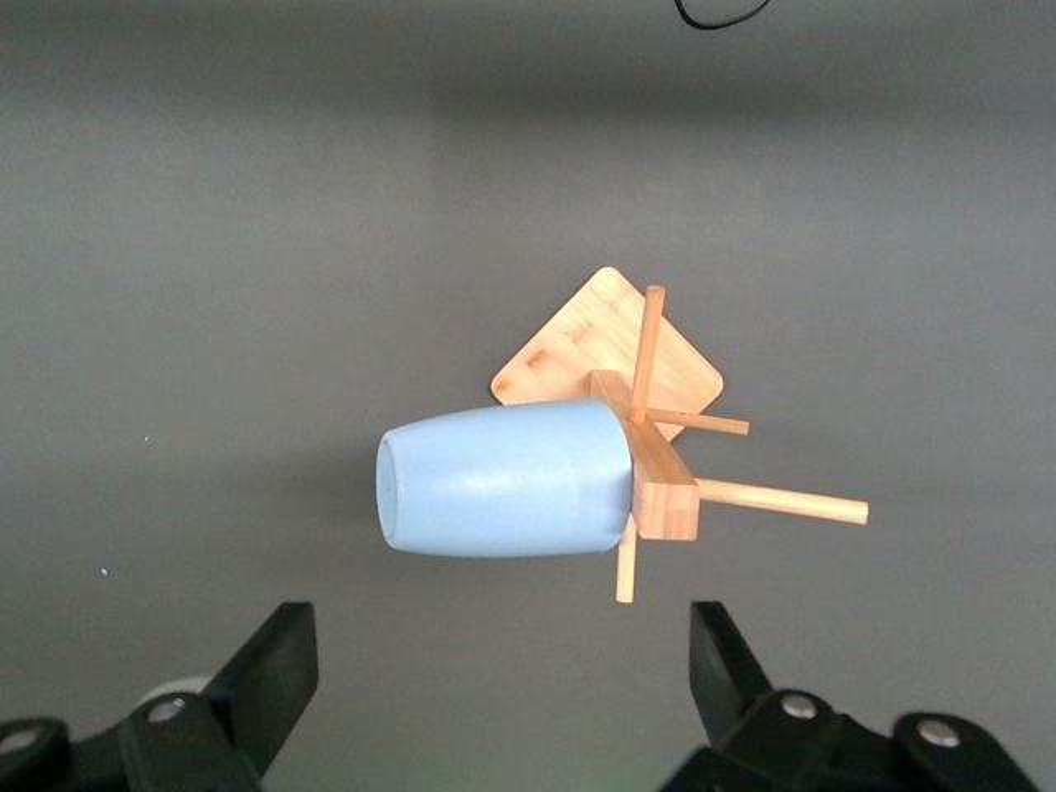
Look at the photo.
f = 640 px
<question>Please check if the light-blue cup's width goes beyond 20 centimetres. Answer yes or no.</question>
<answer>No</answer>
